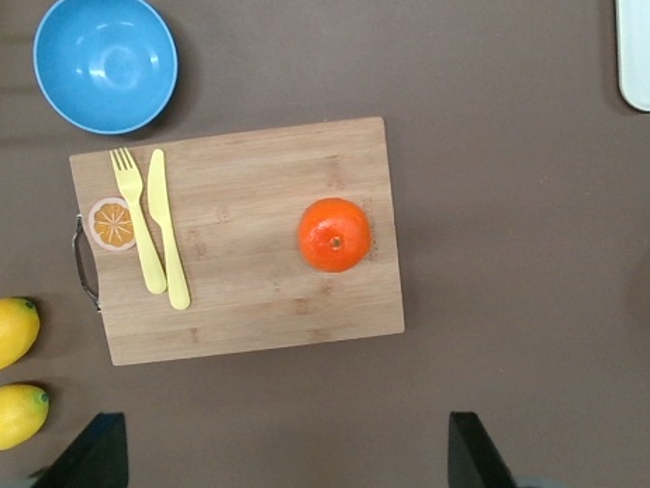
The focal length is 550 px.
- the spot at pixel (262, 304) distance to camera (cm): 59.7
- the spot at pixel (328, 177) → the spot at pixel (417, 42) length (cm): 16.5
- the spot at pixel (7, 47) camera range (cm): 54.3
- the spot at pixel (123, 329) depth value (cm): 60.1
